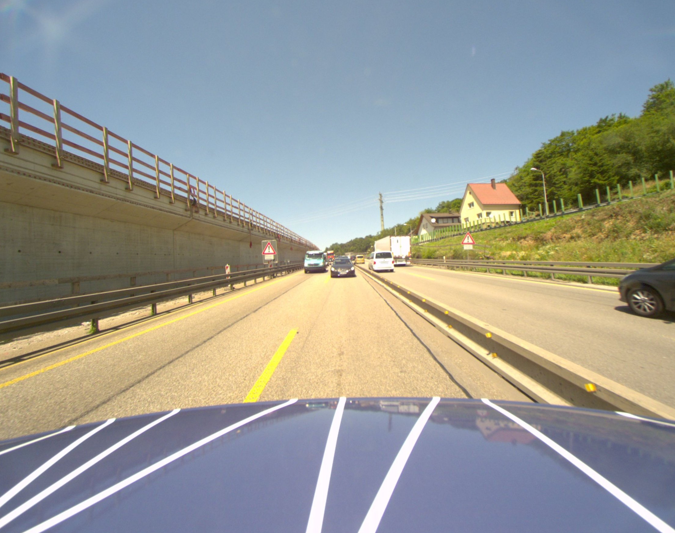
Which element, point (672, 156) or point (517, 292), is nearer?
point (517, 292)

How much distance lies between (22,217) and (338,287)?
11554 millimetres

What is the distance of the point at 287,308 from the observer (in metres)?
9.32

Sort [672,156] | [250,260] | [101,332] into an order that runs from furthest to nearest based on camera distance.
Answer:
[672,156], [250,260], [101,332]

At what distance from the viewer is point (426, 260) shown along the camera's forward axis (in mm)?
37653

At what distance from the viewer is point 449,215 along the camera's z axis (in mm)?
69049

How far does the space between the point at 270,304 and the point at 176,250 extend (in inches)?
352

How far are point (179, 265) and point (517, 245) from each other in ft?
84.8

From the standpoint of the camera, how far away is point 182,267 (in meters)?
16.3

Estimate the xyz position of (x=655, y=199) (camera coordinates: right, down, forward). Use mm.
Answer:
(19863, -4181, 16677)

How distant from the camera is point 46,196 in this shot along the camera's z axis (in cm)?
830

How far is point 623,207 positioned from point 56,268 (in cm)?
2967

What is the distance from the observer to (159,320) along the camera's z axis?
8.33 m

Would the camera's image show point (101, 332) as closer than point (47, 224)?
Yes

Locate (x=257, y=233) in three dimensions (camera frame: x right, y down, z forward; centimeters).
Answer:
(-783, -328, 2726)

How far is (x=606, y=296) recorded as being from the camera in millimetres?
9136

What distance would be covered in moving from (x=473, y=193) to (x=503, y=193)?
5740 millimetres

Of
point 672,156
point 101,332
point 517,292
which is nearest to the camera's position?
point 101,332

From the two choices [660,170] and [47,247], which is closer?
[47,247]

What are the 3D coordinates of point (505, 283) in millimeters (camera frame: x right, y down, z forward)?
(8571, 857, 13881)

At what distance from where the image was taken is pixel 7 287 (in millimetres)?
7911

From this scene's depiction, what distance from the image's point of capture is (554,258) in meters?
16.7

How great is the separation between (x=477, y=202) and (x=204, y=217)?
51245 mm
